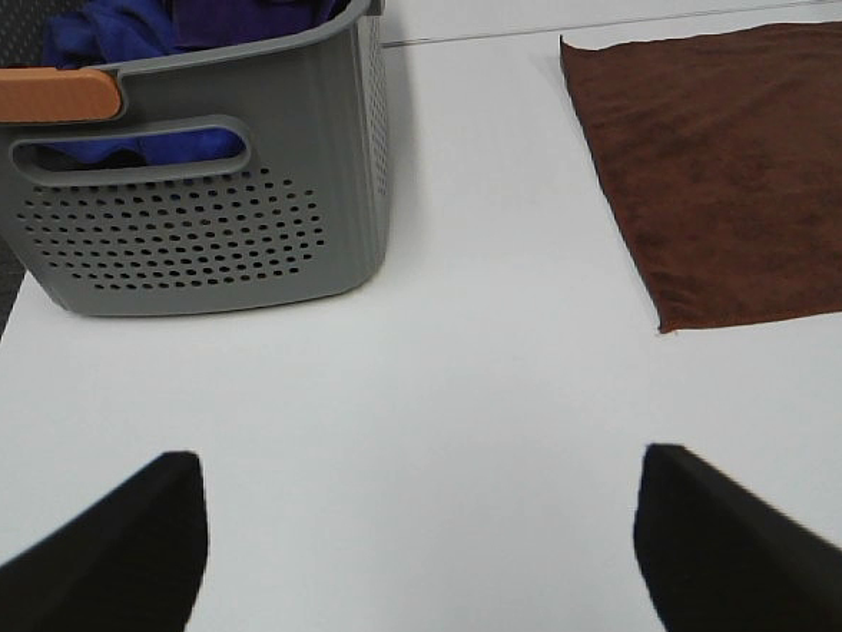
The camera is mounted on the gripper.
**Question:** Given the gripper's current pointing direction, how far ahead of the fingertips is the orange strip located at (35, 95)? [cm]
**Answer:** about 24.4 centimeters

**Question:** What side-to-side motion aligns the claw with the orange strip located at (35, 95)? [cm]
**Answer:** 17.3 centimeters left

